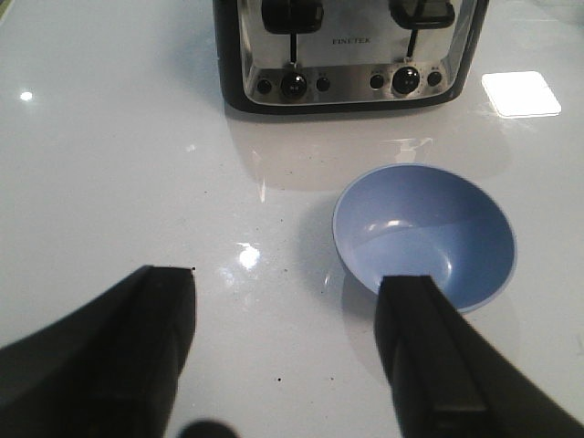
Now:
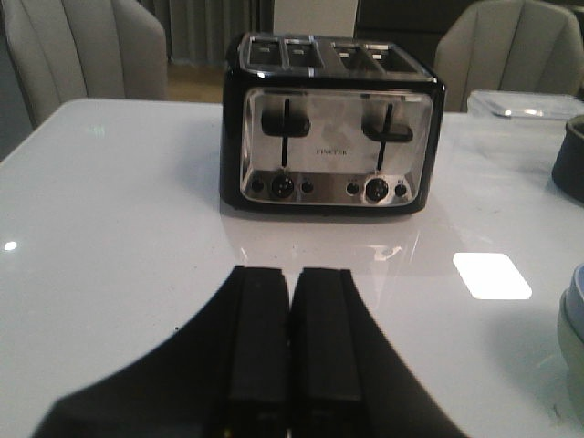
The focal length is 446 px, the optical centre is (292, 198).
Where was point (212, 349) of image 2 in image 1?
on the gripper
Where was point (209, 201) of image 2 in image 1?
[211, 99]
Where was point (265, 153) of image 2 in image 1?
[269, 49]
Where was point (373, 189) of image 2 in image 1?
[402, 80]
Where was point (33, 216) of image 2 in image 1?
[23, 137]
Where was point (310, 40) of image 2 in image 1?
out of view
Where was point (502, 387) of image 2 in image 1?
[533, 318]
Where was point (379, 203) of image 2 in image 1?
[408, 96]
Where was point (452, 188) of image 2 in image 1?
[494, 56]
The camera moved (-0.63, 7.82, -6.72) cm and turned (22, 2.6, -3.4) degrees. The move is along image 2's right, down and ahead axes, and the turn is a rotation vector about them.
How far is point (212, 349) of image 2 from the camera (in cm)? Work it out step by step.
Match in image 1: it moves with the camera, so can't triangulate
Depth by eye ≈ 8.0 cm
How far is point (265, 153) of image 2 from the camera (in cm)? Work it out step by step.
Match in image 1: (269, 49)
Lens distortion: small
Corrected for the turn = (269, 49) rotated by (-22, -2.6, 3.4) degrees = (254, 224)
Shift in y = 224 − 153 = 71 px
Pixels from centre = 224 − 198 = 26 px
Depth = (focal length × move down − pixels from centre × move ahead) ÷ shift = (446 × 7.82 − 26 × (-6.72)) ÷ 71 = (3487.72 − (-174.72)) ÷ 71 = 3662.44 ÷ 71 = 51.6 cm
